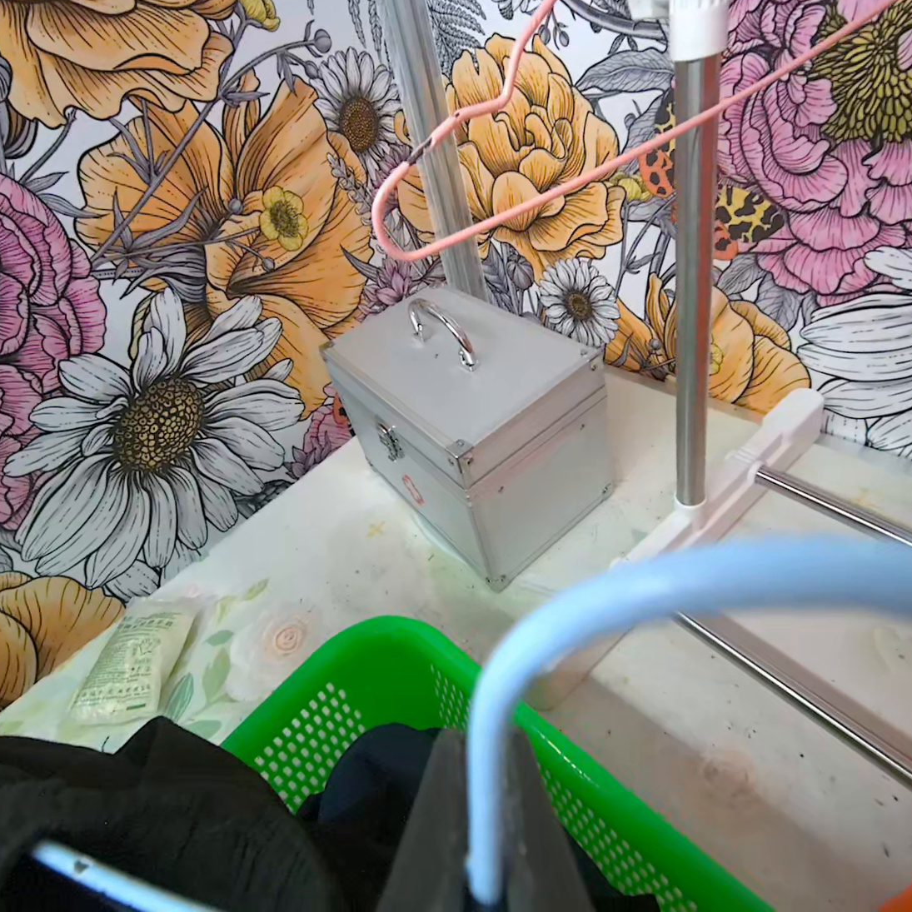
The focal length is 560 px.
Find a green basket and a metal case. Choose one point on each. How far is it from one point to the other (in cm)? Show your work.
Green basket: pixel (390, 674), depth ≈ 40.5 cm
Metal case: pixel (473, 396), depth ≈ 46.0 cm
Gap in the image plane ≈ 19.9 cm
Depth gap = 46.0 - 40.5 = 5.5 cm
Distance = √(gap in the image plane² + depth gap²) = √(19.9² + 5.5²) = 20.6 cm
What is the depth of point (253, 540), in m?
0.63
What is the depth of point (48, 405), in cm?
52.9
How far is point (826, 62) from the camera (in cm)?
42.1
